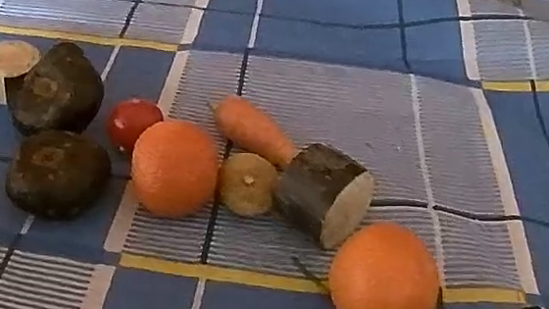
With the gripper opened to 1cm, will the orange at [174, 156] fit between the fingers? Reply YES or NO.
NO
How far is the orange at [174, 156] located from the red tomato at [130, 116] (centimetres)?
I get 4.8cm.
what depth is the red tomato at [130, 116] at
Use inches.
The red tomato at [130, 116] sits about 10.8in away.
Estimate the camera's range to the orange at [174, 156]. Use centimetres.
Its depth is about 23.5cm.
